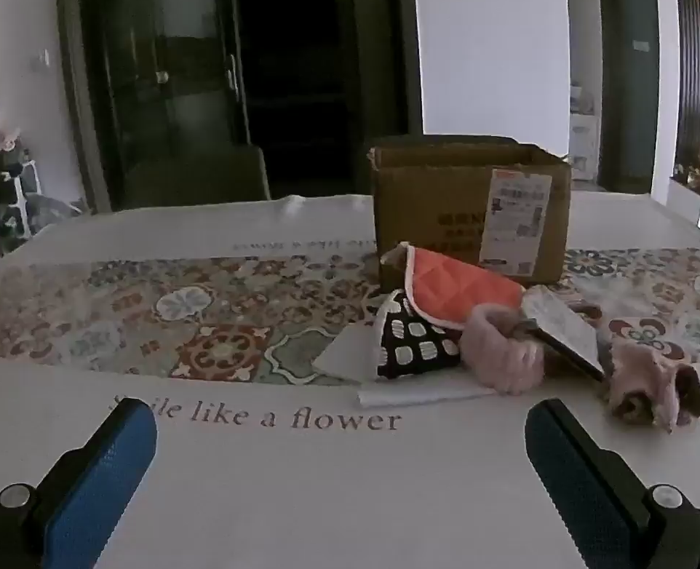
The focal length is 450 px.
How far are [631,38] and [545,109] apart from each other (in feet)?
7.105

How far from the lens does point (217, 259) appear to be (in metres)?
0.680

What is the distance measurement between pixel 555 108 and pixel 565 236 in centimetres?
132.8

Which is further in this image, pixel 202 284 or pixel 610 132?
pixel 610 132

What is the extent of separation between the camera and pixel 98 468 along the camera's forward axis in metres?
0.074

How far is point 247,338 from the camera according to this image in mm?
481

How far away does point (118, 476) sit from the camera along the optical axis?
3.20 inches

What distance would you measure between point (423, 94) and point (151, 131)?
1.234m

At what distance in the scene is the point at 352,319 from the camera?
500 mm

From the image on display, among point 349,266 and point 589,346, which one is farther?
point 349,266

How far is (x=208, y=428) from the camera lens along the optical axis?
36.0cm

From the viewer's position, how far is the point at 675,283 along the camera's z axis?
50.9 cm

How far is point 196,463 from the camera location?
1.063 feet

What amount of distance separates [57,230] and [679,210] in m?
3.057

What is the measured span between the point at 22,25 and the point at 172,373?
2.234 metres

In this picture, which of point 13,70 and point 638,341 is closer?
point 638,341

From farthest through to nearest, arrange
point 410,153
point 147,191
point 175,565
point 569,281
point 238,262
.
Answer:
1. point 147,191
2. point 238,262
3. point 410,153
4. point 569,281
5. point 175,565

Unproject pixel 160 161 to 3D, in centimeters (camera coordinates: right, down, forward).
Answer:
(-45.9, -29.6, 98.8)

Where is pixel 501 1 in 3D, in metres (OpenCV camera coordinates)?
(0.574, -1.055, 1.361)

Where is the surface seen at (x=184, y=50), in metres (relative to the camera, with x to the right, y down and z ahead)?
(-0.717, -1.015, 1.660)

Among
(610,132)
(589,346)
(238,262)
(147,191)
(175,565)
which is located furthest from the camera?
(610,132)

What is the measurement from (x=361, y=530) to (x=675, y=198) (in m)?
2.905

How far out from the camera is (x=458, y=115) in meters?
1.592
